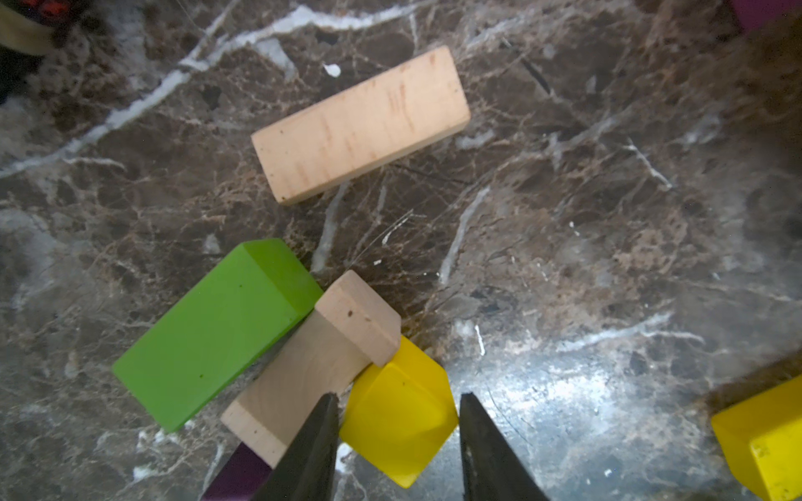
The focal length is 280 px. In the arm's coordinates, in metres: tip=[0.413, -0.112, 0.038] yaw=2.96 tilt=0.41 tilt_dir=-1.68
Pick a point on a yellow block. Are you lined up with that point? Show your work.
Yellow block: at (399, 421)
Spot straight below the gripper: (398, 407)
Offset right in the picture ≈ 0.000 m
Offset up in the picture ≈ -0.002 m
Picture right, in the arm's axes = (cos(yaw), sin(yaw)) = (cos(2.96), sin(2.96)) = (-0.984, 0.181)
Picture up, in the arm's axes = (-sin(yaw), cos(yaw)) = (-0.181, -0.984)
Move = offset right × picture right + offset up × picture up = 0.000 × (-0.984, 0.181) + (-0.002) × (-0.181, -0.984) = (0.000, 0.002) m
Target = tip + move = (0.413, -0.112) + (0.000, 0.002) = (0.413, -0.110) m
Distance to move = √(0.000² + 0.002²) = 0.002 m
Lined up (within 0.02 m)? 0.002 < 0.02, so yes
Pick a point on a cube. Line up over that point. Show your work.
Cube: at (257, 294)
Spot straight below the gripper: (398, 407)
Offset right in the picture ≈ -0.044 m
Offset up in the picture ≈ 0.037 m
Picture right, in the arm's axes = (cos(yaw), sin(yaw)) = (cos(2.96), sin(2.96)) = (-0.984, 0.181)
Picture up, in the arm's axes = (-sin(yaw), cos(yaw)) = (-0.181, -0.984)
Move = offset right × picture right + offset up × picture up = -0.044 × (-0.984, 0.181) + 0.037 × (-0.181, -0.984) = (0.037, -0.044) m
Target = tip + move = (0.413, -0.112) + (0.037, -0.044) = (0.450, -0.156) m
Distance to move = √(0.037² + (-0.044)²) = 0.057 m
Lined up before moving (within 0.02 m)? 0.057 ≥ 0.02, so no
